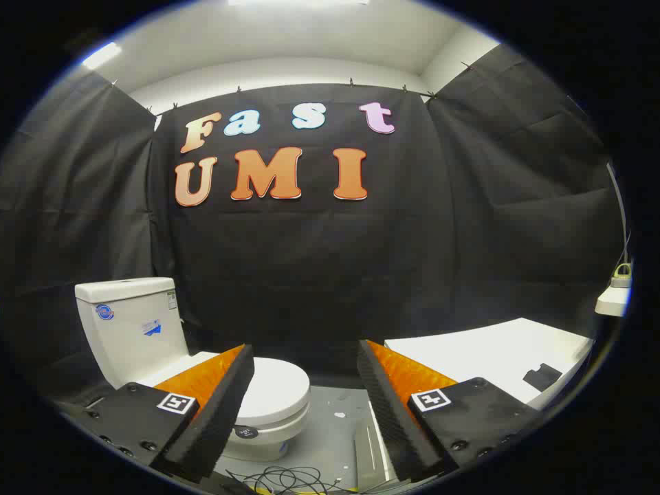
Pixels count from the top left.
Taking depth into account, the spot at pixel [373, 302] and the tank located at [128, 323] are 105 centimetres apart.
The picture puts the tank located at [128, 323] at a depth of 41 centimetres.
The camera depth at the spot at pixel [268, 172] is 116 centimetres.
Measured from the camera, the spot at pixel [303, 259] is 113 centimetres away.
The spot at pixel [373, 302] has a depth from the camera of 110 centimetres.
